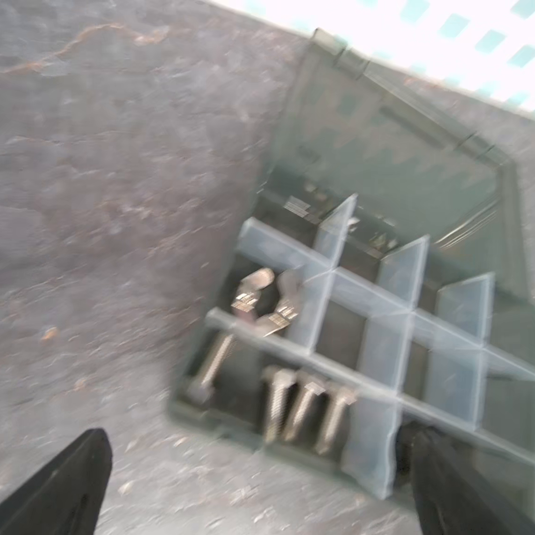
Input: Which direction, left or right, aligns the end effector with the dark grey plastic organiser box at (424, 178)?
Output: My answer: right.
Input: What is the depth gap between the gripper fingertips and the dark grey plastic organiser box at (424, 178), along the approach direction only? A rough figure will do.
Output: It's 31 cm.
